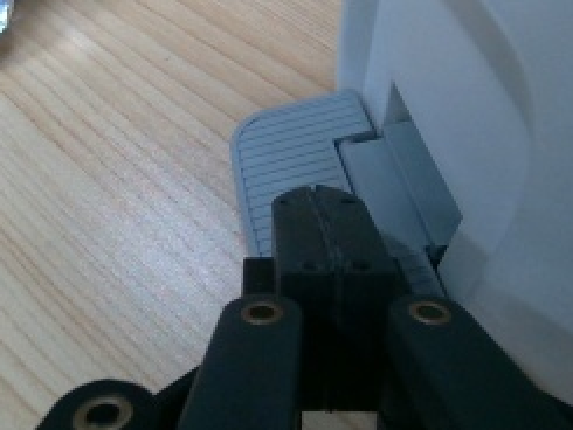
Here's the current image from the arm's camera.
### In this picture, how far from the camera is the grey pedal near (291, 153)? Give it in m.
0.117 m.

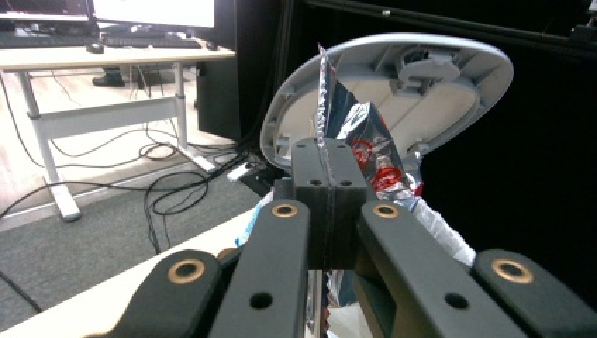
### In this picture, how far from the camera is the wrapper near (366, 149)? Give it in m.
0.140 m.

